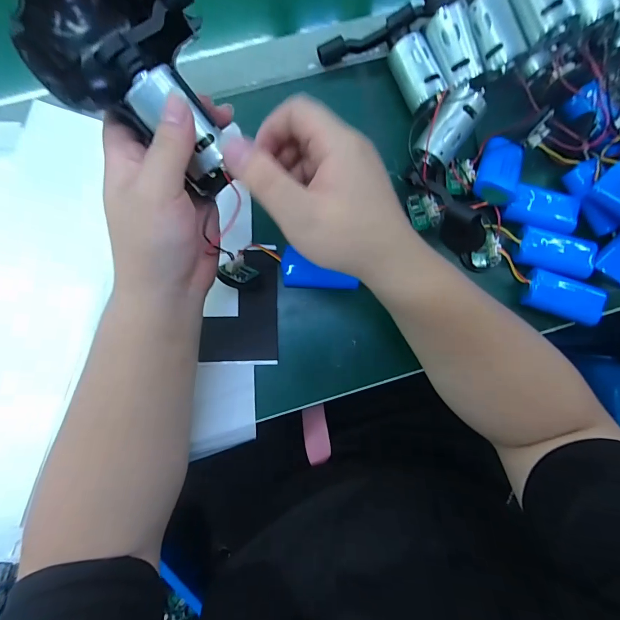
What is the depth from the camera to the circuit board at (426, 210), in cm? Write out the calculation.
Edge pixels: (423, 193), (423, 231)
Physical span parallel to the image plane ≈ 3.5 cm
Span in the image = 231 - 193 = 38 px
Focal length ≈ 340 px
Depth = focal length × physical span / span in the image = 340 × 3.5 / 38 = 31.3 cm
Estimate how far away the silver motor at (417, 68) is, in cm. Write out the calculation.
Edge pixels: (400, 38), (430, 101)
Physical span parallel to the image plane ≈ 6.4 cm
Span in the image = √((430 - 400)² + (101 - 38)²) = 70 px
Depth = focal length × physical span / span in the image = 340 × 6.4 / 70 = 31.1 cm
